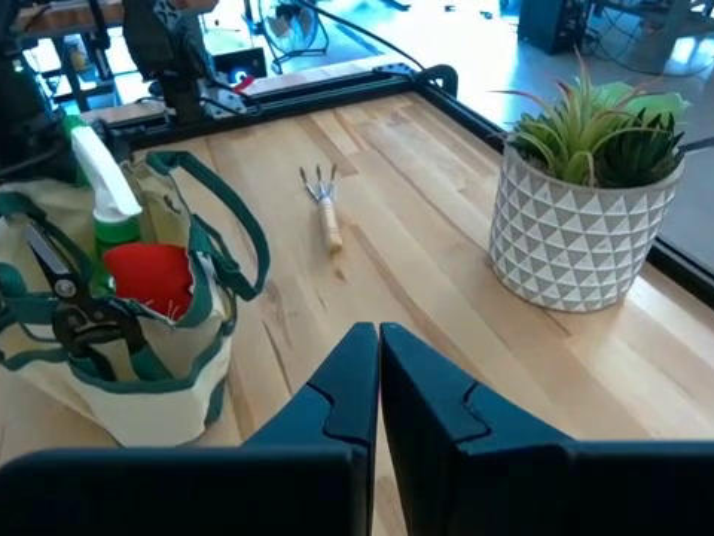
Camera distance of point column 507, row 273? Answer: 0.434 m
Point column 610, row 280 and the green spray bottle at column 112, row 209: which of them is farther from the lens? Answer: point column 610, row 280
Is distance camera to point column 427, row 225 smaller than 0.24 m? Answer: nope
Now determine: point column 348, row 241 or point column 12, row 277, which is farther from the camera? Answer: point column 348, row 241
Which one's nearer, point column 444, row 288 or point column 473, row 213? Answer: point column 444, row 288
